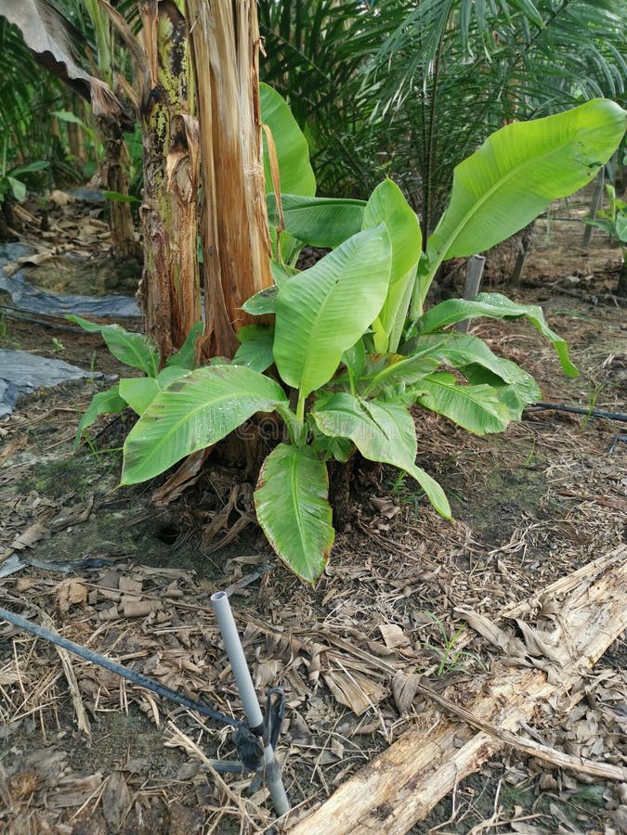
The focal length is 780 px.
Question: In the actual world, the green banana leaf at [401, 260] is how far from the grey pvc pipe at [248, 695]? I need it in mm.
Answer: 952 millimetres

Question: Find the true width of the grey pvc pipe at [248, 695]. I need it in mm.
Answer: 22 millimetres

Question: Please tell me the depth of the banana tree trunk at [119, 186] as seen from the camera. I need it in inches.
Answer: 129.4 inches

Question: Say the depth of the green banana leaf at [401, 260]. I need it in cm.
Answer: 164.9 centimetres

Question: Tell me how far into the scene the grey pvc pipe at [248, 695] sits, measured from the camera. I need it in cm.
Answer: 110.0 centimetres

